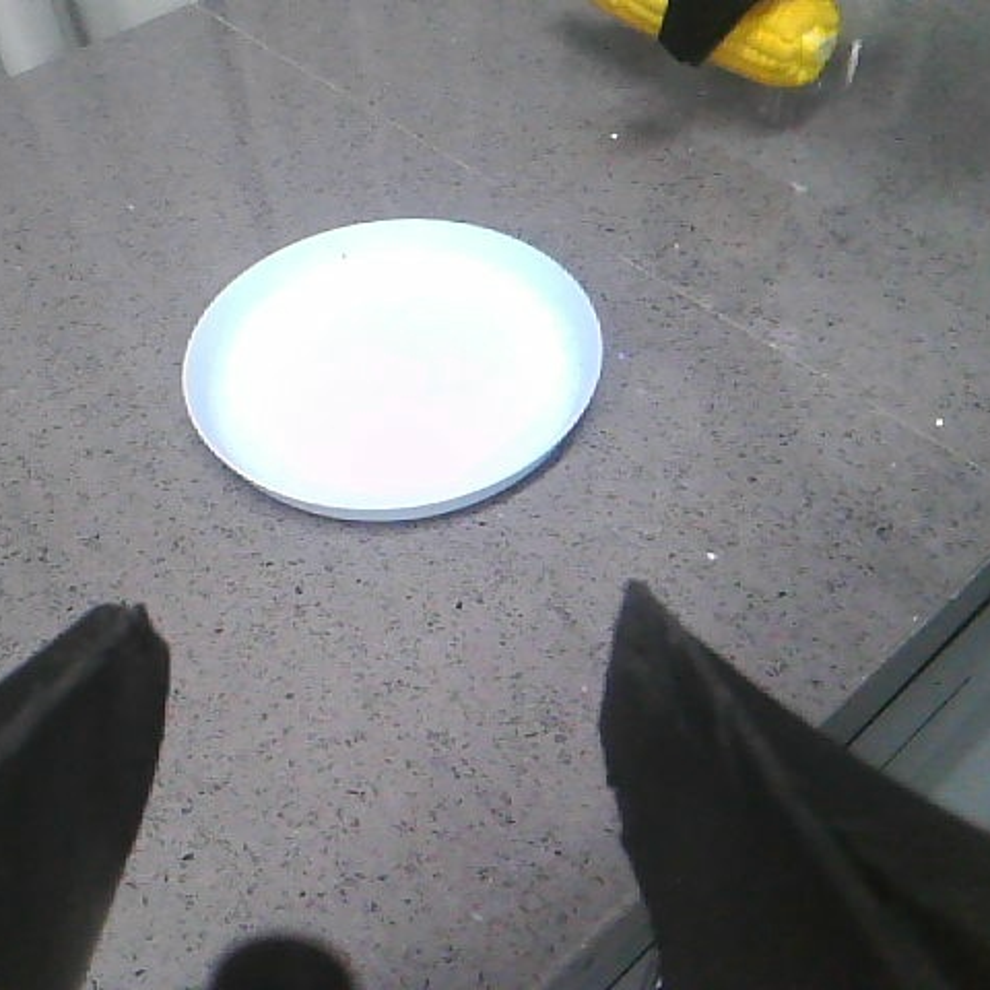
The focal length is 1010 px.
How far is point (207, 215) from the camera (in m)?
0.561
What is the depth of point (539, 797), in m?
0.325
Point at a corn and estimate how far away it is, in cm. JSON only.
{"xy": [784, 40], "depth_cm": 50.6}
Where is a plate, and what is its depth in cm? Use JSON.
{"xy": [390, 370], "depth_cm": 45.7}
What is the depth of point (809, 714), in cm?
33.5
